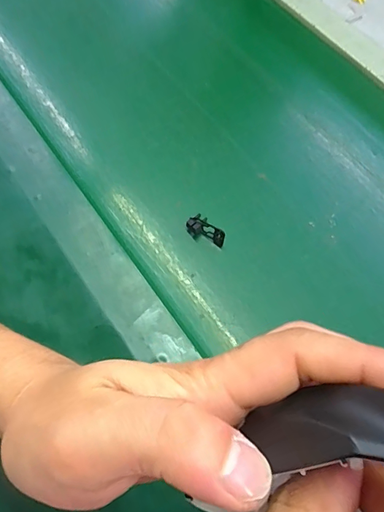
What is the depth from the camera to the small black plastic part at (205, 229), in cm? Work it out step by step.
Edges: (187, 219), (223, 246)
True span across the view ≈ 4.6 cm
Span in pixels = √((223 − 187)² + (246 − 219)²) = 45 px
Focal length ≈ 410 px
Distance = focal length × true span / span in pixels = 410 × 4.6 / 45 = 41.9 cm
